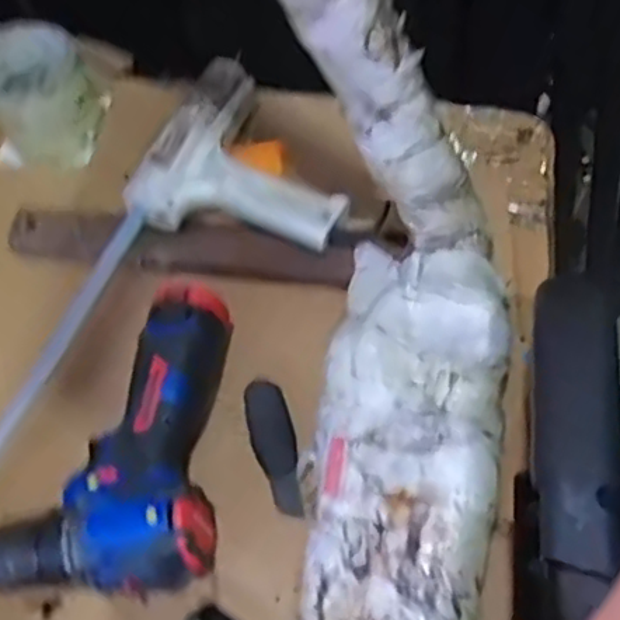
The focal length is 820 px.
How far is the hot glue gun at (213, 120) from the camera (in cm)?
66.6
